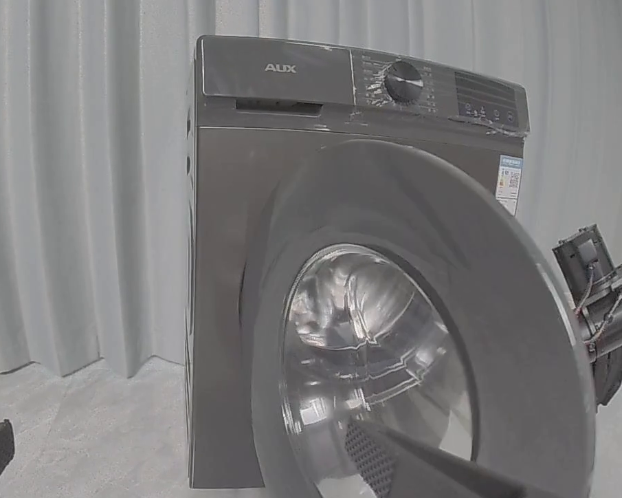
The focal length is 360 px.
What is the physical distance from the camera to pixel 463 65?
103.9 cm

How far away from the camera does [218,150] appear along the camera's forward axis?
1.517ft

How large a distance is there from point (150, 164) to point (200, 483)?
77.8 cm

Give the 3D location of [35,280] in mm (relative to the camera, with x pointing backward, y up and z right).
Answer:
(-772, -91, -736)

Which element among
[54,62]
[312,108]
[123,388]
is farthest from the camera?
[123,388]

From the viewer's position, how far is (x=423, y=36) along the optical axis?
979 mm

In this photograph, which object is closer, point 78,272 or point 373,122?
point 373,122

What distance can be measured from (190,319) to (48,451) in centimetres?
53.8

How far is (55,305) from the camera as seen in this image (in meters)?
0.795

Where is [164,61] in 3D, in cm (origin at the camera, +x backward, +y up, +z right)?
(-79.6, 48.8, -34.2)

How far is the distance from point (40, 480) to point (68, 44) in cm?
106.7

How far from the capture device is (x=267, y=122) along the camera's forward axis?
1.555 ft

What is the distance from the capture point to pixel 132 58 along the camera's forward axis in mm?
756

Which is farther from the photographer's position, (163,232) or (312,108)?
(163,232)

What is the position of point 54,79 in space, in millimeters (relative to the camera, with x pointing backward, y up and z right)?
(-669, 437, -596)

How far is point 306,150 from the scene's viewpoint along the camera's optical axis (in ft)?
1.652

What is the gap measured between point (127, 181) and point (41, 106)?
0.294m

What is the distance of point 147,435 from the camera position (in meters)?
0.759

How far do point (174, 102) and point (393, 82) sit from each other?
574 mm

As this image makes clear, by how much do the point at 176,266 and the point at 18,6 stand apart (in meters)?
0.826

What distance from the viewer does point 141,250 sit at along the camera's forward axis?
0.900 meters

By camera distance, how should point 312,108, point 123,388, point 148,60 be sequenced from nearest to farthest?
point 312,108 < point 148,60 < point 123,388

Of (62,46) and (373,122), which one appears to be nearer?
(373,122)
